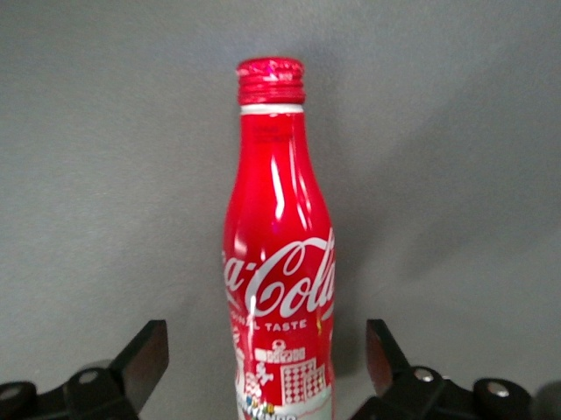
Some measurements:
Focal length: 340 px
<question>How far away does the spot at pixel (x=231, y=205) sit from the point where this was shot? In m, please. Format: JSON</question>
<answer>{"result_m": 0.142}</answer>
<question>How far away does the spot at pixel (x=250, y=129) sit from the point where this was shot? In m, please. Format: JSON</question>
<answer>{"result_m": 0.132}</answer>
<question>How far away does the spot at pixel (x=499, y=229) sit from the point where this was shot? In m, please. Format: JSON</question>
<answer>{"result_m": 0.179}</answer>
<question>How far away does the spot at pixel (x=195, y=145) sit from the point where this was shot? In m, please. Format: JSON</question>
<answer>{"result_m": 0.164}</answer>
